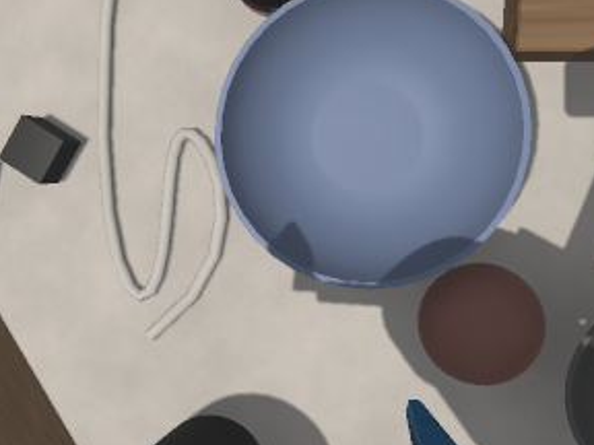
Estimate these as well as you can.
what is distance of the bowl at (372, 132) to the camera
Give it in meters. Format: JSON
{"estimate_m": 0.386}
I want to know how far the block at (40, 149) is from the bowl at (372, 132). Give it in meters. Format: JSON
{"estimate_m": 0.168}
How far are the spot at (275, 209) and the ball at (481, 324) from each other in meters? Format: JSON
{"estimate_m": 0.109}
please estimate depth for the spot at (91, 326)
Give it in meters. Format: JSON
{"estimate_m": 0.411}
